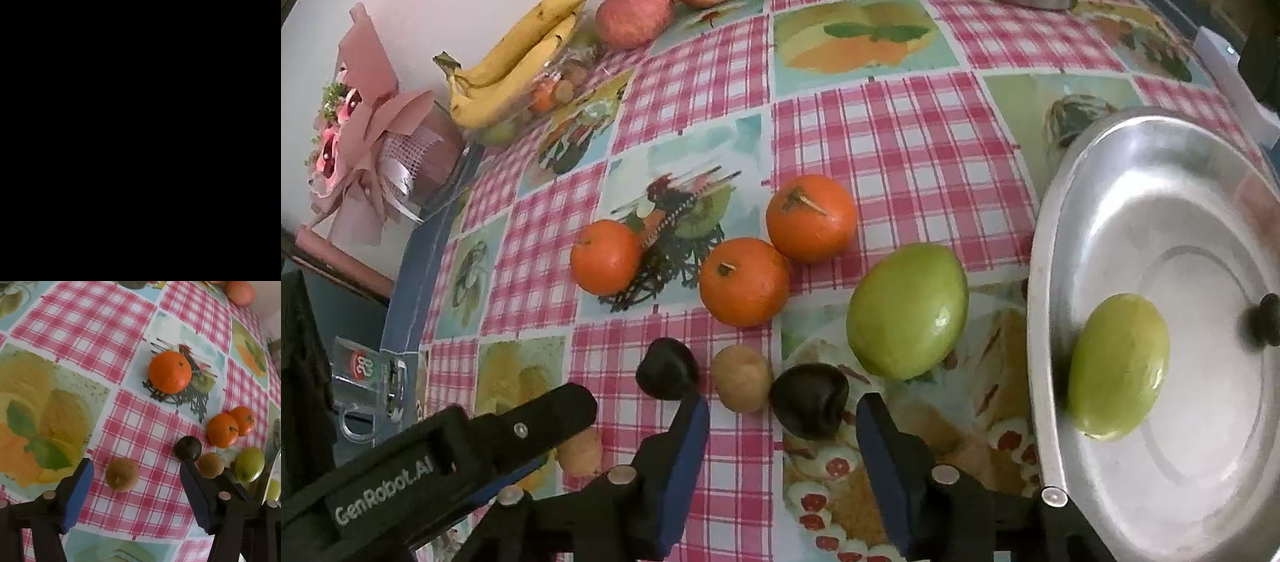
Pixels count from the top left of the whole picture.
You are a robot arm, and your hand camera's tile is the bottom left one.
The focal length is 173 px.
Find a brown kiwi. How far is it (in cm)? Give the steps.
Position in the image: (122, 474)
Edges: (105, 475), (139, 475)
Apparent size = 139 − 105 = 34 px
Real size ≈ 2.5 cm
Distance from the camera = focal length × real size ÷ apparent size = 173 × 2.5 ÷ 34 = 12.7 cm
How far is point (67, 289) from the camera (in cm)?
14.9
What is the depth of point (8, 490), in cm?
10.4
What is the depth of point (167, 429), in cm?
16.3
